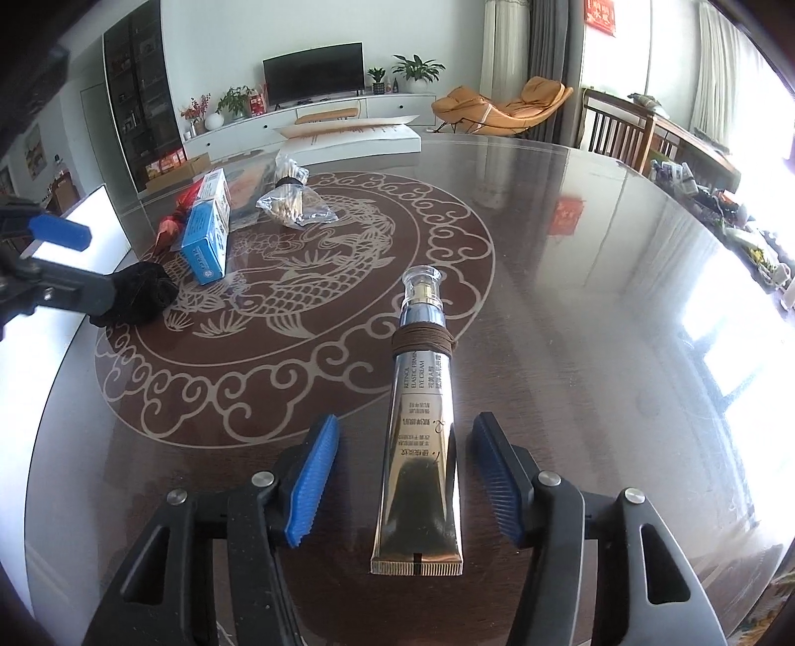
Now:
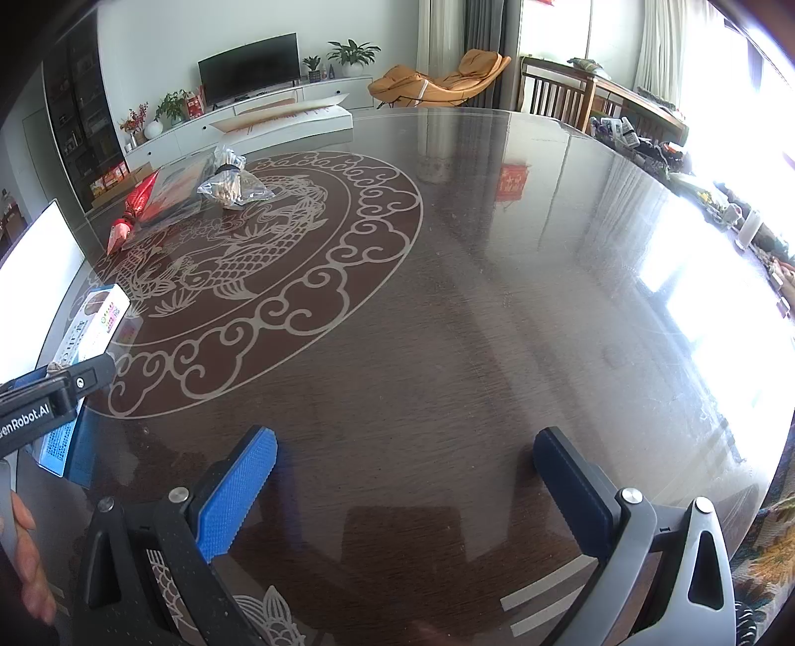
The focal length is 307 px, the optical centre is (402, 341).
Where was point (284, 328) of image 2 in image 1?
[342, 381]
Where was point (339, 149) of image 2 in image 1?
[405, 173]
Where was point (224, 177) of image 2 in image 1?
[286, 192]
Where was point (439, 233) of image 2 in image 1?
[511, 291]
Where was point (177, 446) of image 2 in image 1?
[214, 486]
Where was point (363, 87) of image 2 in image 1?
[427, 105]
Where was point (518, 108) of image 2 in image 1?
[578, 142]
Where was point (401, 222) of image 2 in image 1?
[471, 272]
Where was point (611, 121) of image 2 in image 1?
[672, 166]
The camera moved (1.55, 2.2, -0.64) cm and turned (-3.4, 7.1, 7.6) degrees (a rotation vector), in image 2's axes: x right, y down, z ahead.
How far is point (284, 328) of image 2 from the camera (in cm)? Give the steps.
Match in image 1: (342, 381)
Lens distortion: small
Without the rotation = (342, 381) rotated by (3.4, -7.1, -7.6) degrees = (307, 374)
Disparity in y = 374 - 328 = 46 px
Pixels from centre = 374 - 341 = 33 px
Depth = (focal length * move down - pixels from centre * move ahead) / disparity = (307 * 2.2 - 33 * (-0.64)) / 46 = (675.4 - (-21.12)) / 46 = 696.52 / 46 = 15.1 cm
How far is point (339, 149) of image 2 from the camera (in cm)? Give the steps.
Match in image 1: (405, 173)
Lens distortion: too large to triangulate
Depth by eye ≈ 30.5 cm
